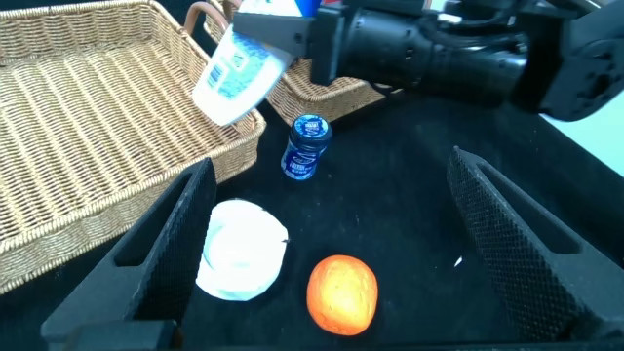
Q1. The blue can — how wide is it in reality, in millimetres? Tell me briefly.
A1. 43 mm

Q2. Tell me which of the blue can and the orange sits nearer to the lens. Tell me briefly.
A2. The orange sits closer.

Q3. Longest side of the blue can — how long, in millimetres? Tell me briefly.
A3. Somewhere around 91 mm.

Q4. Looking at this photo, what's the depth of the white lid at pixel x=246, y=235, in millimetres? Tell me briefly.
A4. Roughly 346 mm from the viewpoint.

